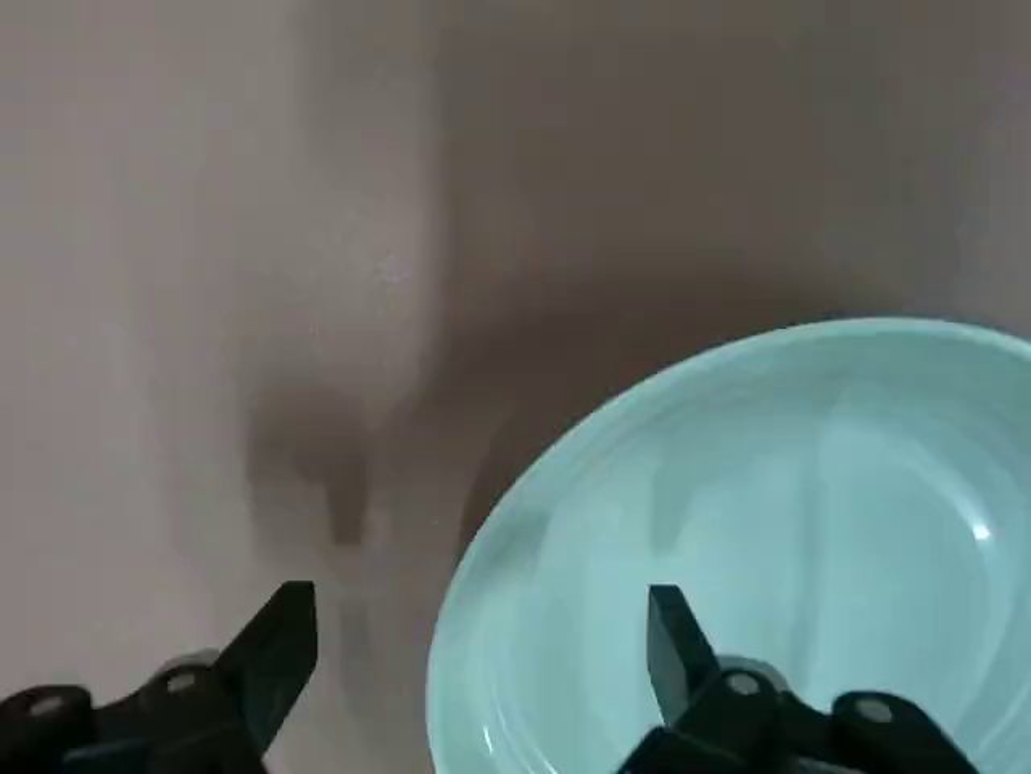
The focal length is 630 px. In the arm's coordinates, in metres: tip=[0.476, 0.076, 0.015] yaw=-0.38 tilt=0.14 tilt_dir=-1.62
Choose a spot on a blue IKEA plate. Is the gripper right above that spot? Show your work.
Blue IKEA plate: at (825, 476)
Spot straight below the gripper: (485, 592)
Gap right in the image ≈ 0.091 m
Gap up in the image ≈ 0.026 m
Image right, in the arm's axes = (cos(yaw), sin(yaw)) = (cos(-0.38), sin(-0.38)) = (0.929, -0.371)
Image up, in the arm's axes = (-sin(yaw), cos(yaw)) = (0.371, 0.929)
Move = gap right × image right + gap up × image up = 0.091 × (0.929, -0.371) + 0.026 × (0.371, 0.929) = (0.094, -0.010) m
Target = tip + move = (0.476, 0.076) + (0.094, -0.010) = (0.570, 0.066) m
Distance to move = √(0.094² + (-0.010)²) = 0.095 m
Lined up (within 0.02 m)? 0.095 ≥ 0.02, so no
